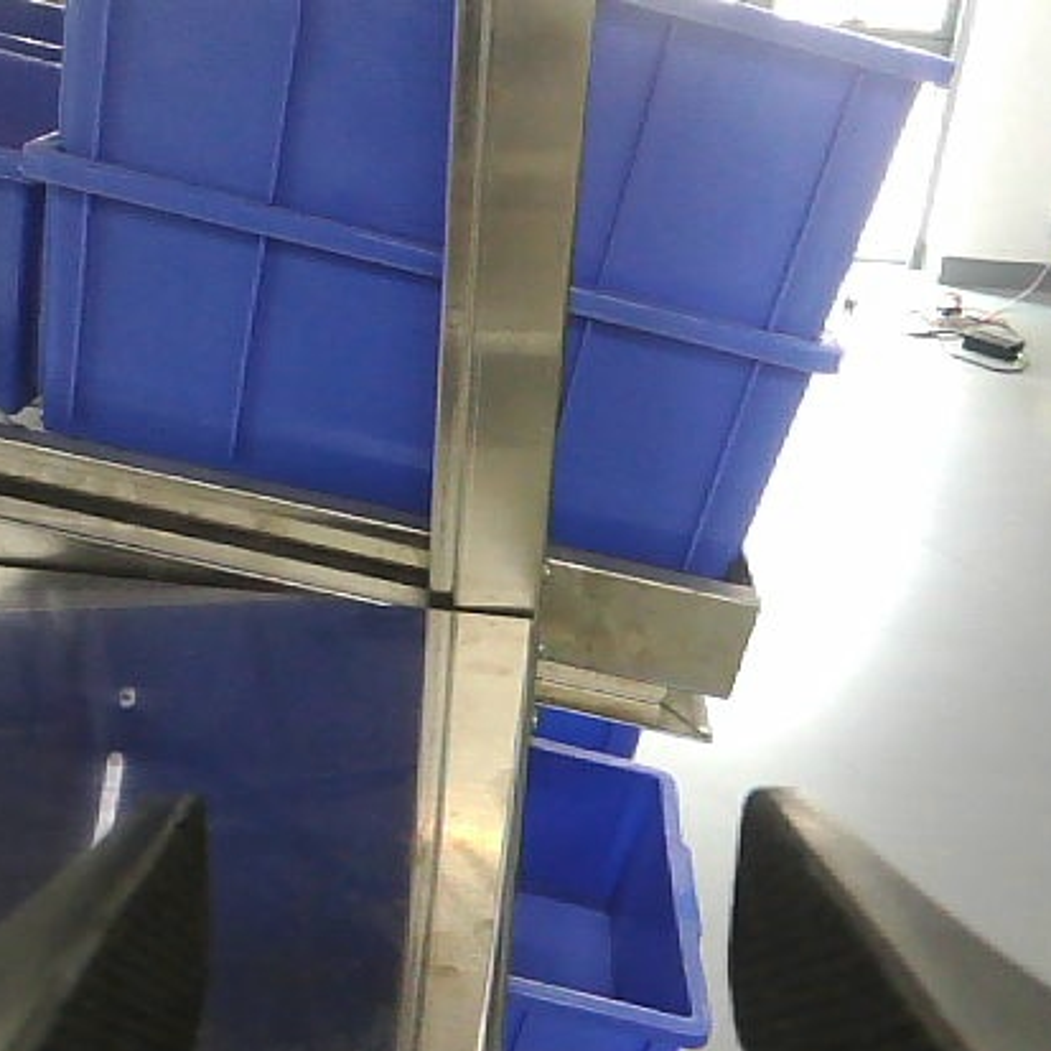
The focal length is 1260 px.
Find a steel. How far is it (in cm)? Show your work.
Pixel: (520, 49)
Endpoints: (444, 299), (566, 307)
Span in pixels = sqrt((566 - 444)**2 + (307 - 299)**2) = 122 px
Actual span ~ 6.2 cm
Depth = focal length * actual span / span in pixels = 1260 * 6.2 / 122 = 64.0 cm
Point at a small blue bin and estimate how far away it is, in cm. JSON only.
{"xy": [617, 909], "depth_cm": 138.8}
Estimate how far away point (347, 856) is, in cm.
51.6
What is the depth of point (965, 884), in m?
1.927
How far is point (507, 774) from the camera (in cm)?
57.4
